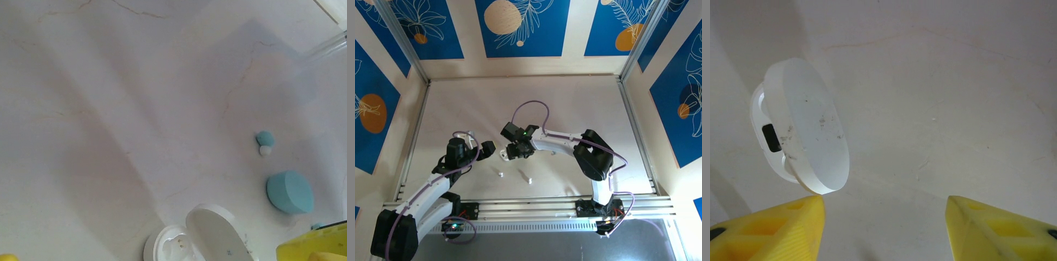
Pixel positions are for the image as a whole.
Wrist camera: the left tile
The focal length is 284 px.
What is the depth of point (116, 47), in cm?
22.1
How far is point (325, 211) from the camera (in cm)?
38.0
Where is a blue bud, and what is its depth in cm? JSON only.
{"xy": [265, 139], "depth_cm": 30.9}
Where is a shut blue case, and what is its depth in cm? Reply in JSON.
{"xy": [289, 192], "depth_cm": 28.3}
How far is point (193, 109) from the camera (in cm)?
26.1
